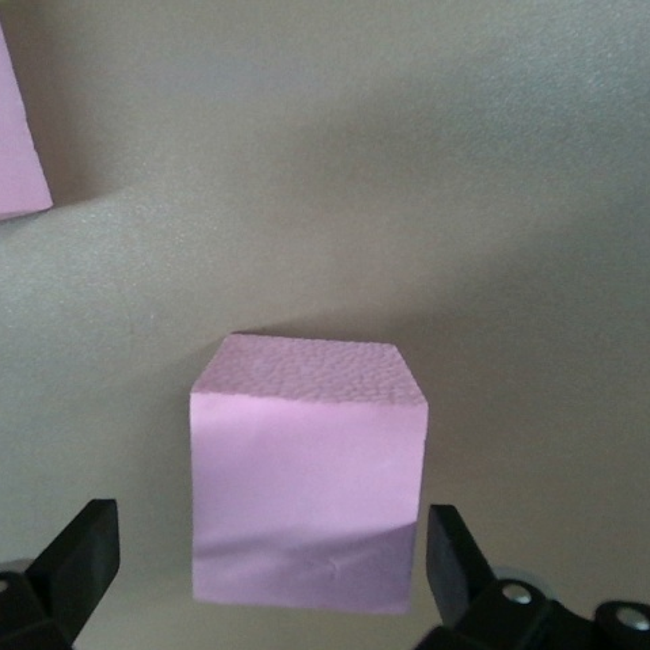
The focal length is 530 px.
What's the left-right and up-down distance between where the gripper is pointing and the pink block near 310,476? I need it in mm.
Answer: To center the pink block near 310,476 on the tool axis, the gripper moves 11mm right and 27mm up.
